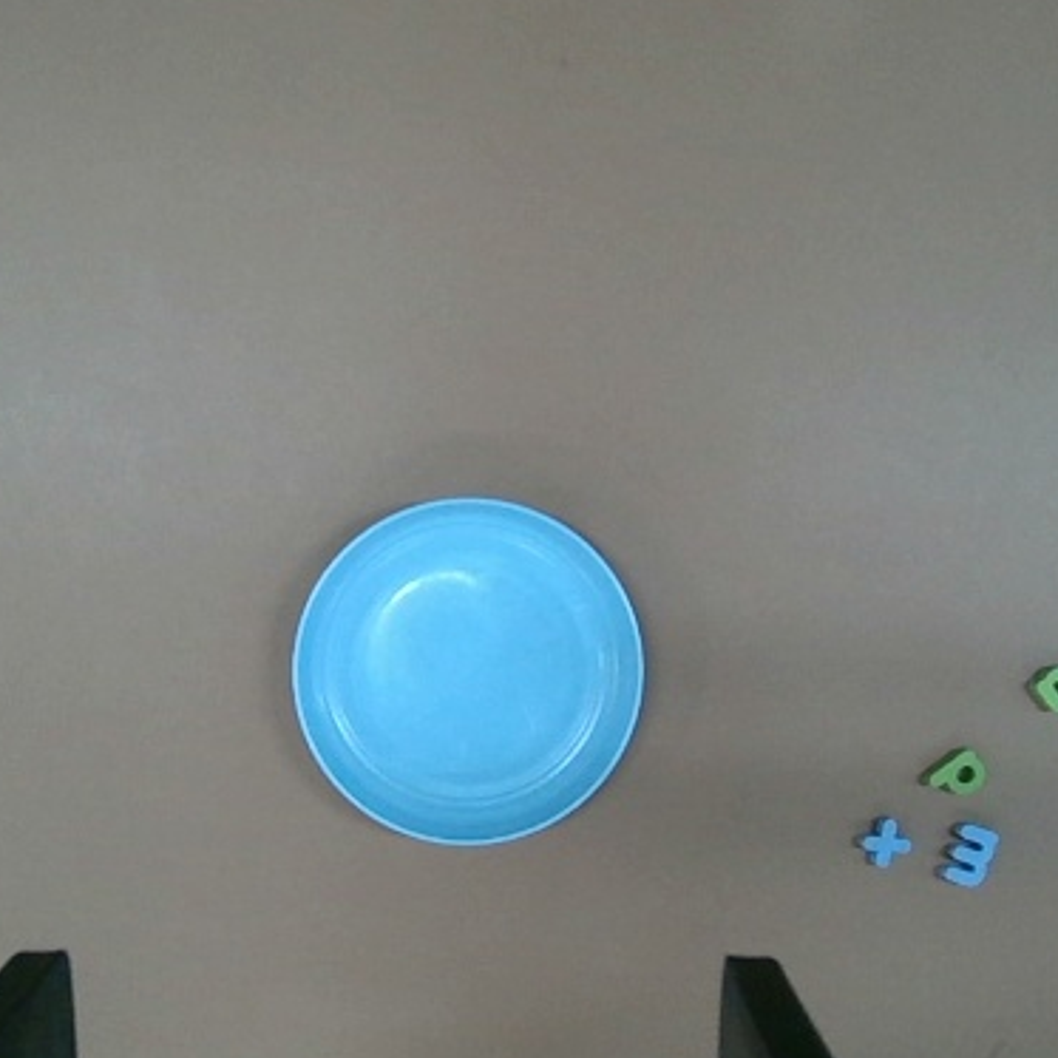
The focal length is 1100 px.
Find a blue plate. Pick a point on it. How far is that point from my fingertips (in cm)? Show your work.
Where the fingertips would meet: at (396, 1020), depth ~ 16.4 cm
Blue plate: at (466, 656), depth ~ 64.8 cm
Ahead = object depth - fingertip depth = 64.8 - 16.4 = 48.4 cm
Right of the fingertips ~ 1.1 cm
Down from the fingertips ~ -3.2 cm
Straight-line distance = sqrt(ahead**2 + right**2 + down**2) = sqrt(48.4**2 + 1.1**2 + (-3.2)**2) = 48.5 cm
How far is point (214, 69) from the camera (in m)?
0.623
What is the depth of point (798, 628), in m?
0.661
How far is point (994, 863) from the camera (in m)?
0.677
